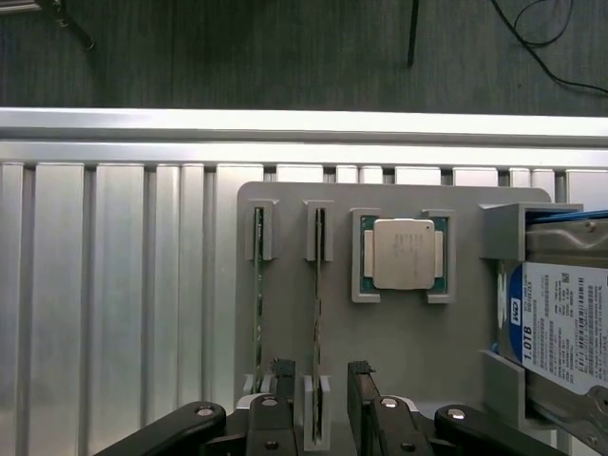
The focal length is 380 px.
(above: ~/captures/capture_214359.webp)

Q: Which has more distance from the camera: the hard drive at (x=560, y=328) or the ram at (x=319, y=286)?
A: the ram
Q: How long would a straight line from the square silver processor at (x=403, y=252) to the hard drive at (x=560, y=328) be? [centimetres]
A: around 8.8 cm
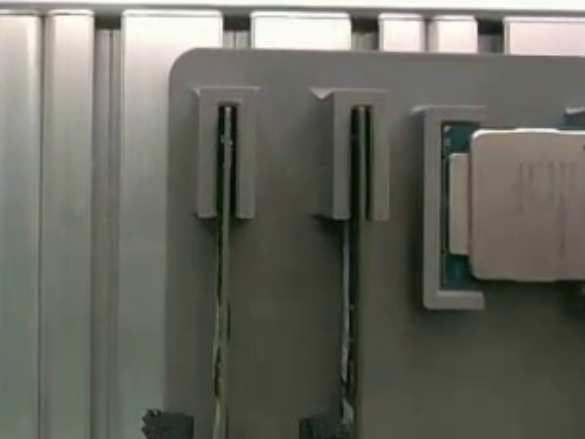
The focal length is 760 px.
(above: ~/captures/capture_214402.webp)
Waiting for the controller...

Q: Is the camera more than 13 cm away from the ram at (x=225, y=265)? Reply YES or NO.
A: YES
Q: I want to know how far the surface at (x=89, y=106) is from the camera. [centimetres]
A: around 22.5 cm
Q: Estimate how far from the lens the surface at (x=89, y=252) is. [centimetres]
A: around 22.7 cm
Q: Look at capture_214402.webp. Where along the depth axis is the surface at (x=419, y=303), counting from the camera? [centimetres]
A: around 23.2 cm
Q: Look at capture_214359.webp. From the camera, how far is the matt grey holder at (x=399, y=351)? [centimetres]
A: around 24.0 cm
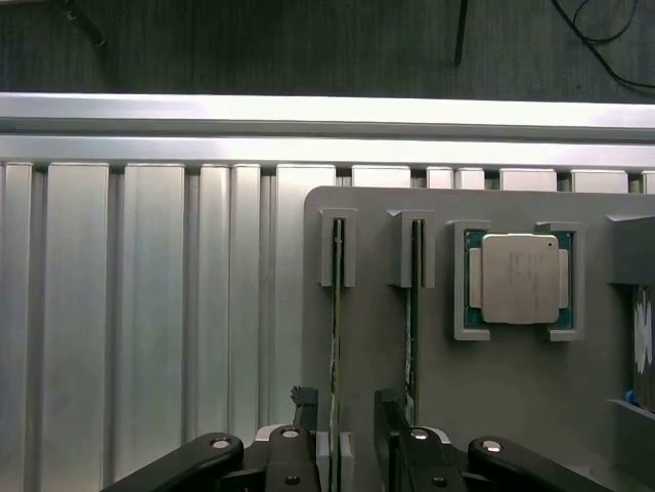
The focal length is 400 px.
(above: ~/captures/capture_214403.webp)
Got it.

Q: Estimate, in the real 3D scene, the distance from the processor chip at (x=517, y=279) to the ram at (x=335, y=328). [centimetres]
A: around 9.1 cm
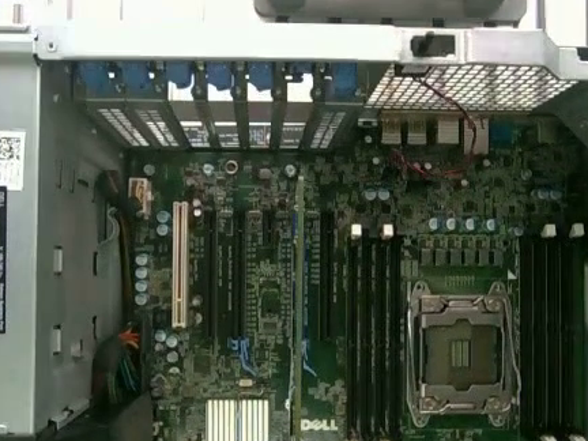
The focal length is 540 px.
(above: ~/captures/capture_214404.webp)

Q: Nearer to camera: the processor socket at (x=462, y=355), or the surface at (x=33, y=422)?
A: the surface at (x=33, y=422)
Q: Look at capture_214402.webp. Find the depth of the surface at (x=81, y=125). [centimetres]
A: around 22.5 cm
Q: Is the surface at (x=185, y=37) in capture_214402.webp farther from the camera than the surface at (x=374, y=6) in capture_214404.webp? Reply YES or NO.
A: NO
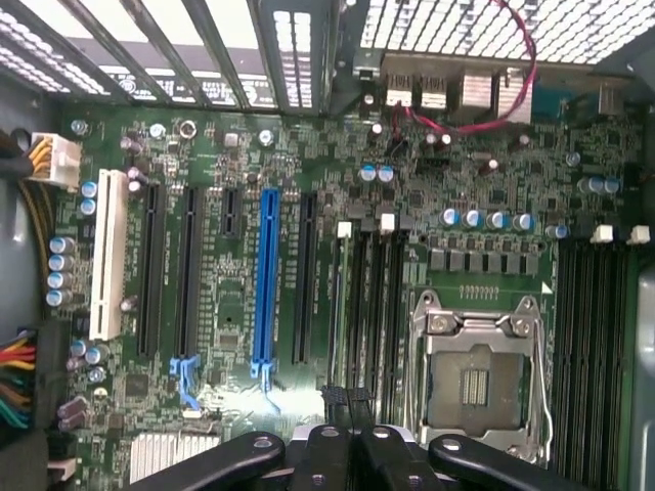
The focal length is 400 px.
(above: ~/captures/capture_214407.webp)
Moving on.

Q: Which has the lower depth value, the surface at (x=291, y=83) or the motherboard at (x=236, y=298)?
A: the surface at (x=291, y=83)
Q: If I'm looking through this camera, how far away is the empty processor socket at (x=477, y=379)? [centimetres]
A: around 22.0 cm
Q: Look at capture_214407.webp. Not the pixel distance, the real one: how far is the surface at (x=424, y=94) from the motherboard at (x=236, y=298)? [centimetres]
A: around 14.6 cm
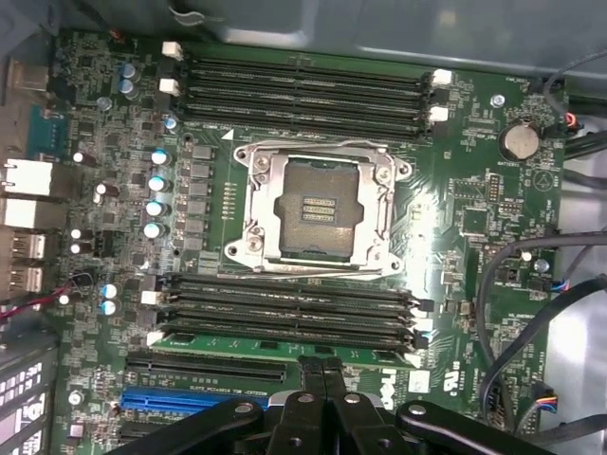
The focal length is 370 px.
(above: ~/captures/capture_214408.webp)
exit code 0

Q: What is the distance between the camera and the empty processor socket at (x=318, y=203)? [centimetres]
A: around 21.7 cm
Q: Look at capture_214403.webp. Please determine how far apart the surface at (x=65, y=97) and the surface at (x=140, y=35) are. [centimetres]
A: around 102.6 cm
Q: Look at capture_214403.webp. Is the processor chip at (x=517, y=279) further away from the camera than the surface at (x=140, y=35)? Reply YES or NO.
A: NO
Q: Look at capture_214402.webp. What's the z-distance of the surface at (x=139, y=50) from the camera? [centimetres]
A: around 22.5 cm
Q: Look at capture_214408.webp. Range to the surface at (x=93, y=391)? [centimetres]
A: around 21.7 cm
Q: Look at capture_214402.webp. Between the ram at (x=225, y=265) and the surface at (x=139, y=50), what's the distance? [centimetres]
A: around 7.3 cm
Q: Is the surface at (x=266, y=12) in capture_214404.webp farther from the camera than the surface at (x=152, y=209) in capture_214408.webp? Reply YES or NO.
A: YES
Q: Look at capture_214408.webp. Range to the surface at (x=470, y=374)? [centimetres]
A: around 22.1 cm
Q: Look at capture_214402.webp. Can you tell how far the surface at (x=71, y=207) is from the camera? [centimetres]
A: around 22.6 cm
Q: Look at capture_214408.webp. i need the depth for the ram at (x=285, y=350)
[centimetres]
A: around 20.0 cm
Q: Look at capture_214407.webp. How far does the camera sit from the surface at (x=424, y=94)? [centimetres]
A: around 20.8 cm
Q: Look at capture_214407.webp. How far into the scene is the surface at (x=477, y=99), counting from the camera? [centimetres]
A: around 19.6 cm
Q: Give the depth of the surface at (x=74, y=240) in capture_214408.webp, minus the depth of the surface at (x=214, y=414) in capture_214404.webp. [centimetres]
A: -14.9 cm
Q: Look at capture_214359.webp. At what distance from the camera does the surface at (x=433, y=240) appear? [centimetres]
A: around 23.0 cm
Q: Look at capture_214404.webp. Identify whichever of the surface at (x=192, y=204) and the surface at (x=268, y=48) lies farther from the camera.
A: the surface at (x=192, y=204)
